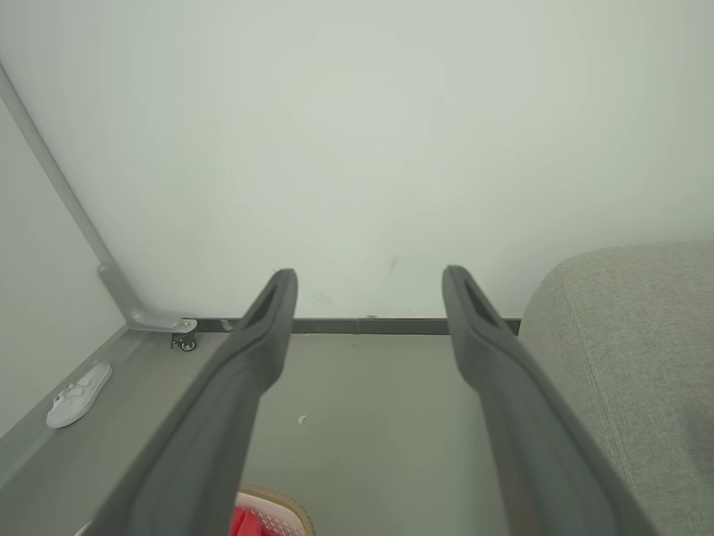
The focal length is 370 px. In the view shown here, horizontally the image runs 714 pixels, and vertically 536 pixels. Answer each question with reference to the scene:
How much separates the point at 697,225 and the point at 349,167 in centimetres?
53.9

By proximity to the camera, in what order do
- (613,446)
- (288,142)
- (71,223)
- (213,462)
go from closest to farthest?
(213,462), (613,446), (288,142), (71,223)

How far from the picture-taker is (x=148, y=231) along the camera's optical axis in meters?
0.803

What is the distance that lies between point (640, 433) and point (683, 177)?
1.502 feet

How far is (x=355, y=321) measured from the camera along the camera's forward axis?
32.23 inches

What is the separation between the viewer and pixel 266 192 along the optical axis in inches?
26.92

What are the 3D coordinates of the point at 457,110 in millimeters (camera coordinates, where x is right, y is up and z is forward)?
(145, 227, 532)

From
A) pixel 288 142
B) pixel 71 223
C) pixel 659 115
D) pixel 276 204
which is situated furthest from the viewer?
pixel 71 223

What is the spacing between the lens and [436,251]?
0.676 metres

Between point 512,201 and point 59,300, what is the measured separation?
0.914 meters

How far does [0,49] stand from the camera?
2.090 feet

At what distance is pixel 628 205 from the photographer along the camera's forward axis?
556mm

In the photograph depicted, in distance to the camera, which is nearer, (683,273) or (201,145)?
(683,273)

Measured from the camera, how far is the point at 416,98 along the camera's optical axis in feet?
1.754

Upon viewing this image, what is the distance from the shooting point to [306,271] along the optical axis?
0.767 metres

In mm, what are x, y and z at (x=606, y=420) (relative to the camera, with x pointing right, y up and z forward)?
(175, -107, 259)

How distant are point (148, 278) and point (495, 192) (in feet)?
2.624

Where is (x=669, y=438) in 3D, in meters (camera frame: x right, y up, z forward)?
(0.193, -0.105, 0.224)

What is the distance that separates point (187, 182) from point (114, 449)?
1.772 feet

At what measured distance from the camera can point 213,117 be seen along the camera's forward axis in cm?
62.6

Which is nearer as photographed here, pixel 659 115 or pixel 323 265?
pixel 659 115

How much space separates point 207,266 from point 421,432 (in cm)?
56.1

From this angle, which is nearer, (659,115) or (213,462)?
(213,462)
